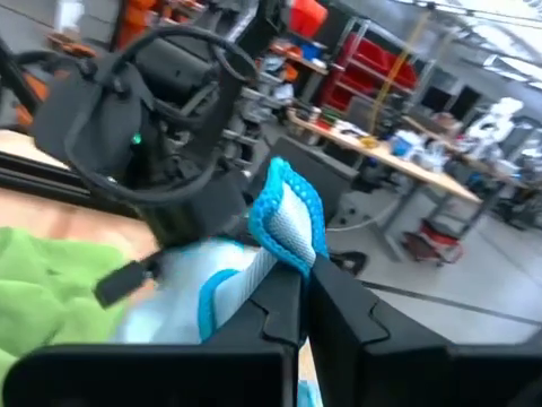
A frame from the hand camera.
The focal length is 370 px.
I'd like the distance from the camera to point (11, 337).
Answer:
0.34 m
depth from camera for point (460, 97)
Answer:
4.82 m
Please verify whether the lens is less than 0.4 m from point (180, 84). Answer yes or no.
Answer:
yes
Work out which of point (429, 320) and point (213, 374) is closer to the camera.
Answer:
point (213, 374)
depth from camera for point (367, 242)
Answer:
3.19 m
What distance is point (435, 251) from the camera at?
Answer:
3.38 m
